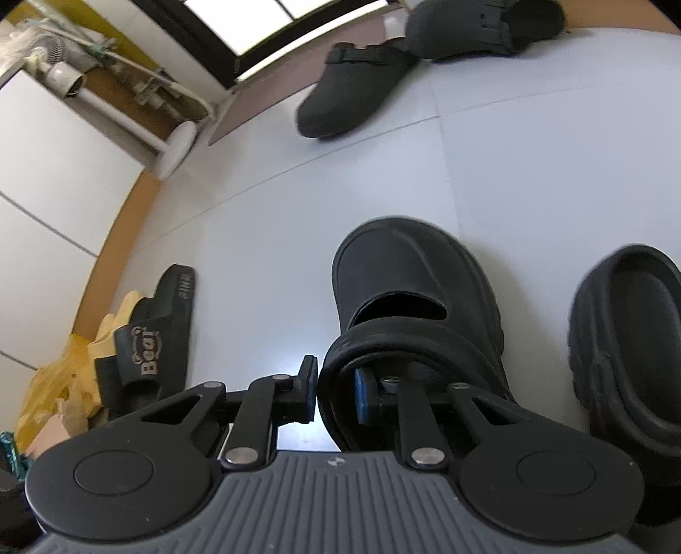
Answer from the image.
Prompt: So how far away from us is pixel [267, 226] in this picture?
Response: Approximately 17.0 inches.

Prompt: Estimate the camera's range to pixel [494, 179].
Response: I'd estimate 10.7 inches.

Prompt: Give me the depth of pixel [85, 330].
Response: Pixel [85, 330] sits about 25.0 inches away.

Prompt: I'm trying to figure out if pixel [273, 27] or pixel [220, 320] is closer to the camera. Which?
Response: Closer: pixel [220, 320]

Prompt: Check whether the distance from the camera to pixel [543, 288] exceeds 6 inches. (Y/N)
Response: Y

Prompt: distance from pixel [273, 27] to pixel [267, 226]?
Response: Just about 34.9 inches.

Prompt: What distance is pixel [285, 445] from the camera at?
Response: It's about 10.4 inches away.

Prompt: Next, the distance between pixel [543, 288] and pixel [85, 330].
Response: 37.1 inches

